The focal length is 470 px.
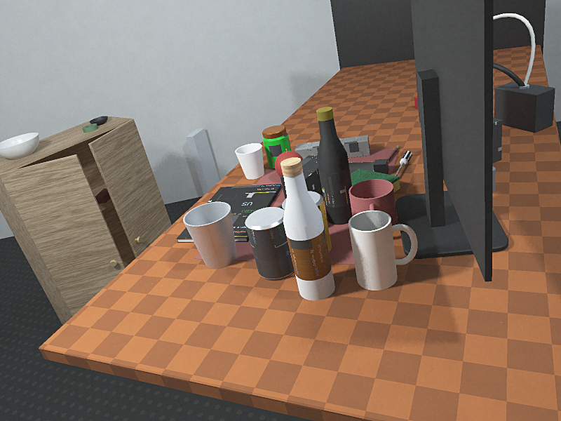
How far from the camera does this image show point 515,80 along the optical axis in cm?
115.2

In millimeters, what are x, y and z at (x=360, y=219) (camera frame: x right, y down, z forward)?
(128, 14, 754)

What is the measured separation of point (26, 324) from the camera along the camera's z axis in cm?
256.4

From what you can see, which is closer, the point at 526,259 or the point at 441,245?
the point at 526,259

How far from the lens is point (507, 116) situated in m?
1.200

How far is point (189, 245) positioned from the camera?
1.001 meters

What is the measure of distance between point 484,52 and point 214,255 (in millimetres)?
587

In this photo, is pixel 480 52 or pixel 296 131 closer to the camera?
pixel 480 52

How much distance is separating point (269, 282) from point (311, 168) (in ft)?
1.089

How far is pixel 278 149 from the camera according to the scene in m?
1.234

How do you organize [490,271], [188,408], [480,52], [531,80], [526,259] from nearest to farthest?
[480,52]
[490,271]
[526,259]
[531,80]
[188,408]

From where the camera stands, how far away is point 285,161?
68.0cm

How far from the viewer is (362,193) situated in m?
0.935

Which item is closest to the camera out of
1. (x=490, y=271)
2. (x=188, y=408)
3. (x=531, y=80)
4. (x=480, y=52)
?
(x=480, y=52)

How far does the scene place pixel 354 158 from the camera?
4.039 feet

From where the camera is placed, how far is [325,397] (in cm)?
58.7

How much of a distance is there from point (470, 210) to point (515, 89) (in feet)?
2.354

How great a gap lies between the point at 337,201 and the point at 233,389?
1.403 feet

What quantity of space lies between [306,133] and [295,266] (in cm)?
81.5

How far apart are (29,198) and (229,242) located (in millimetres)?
1291

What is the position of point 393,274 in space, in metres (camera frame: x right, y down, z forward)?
(0.180, 0.102, 0.746)

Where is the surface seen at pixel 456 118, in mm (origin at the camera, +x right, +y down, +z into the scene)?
(233, -122, 622)
